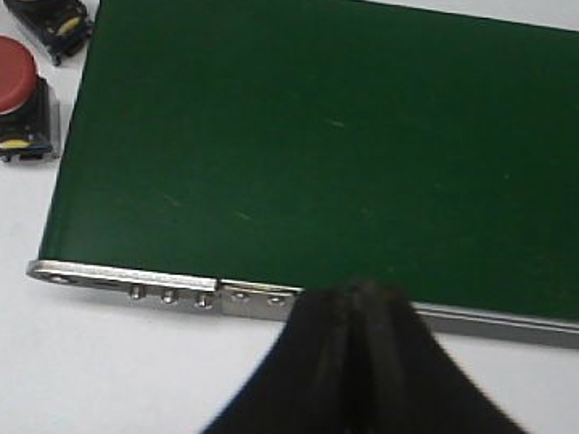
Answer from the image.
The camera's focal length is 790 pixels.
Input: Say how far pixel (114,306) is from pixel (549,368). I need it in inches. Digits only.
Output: 8.8
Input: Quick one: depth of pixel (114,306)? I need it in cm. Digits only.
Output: 40.8
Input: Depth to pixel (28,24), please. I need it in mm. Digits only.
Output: 409
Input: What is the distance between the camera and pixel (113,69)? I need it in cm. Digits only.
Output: 36.9
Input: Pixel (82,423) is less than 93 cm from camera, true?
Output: yes
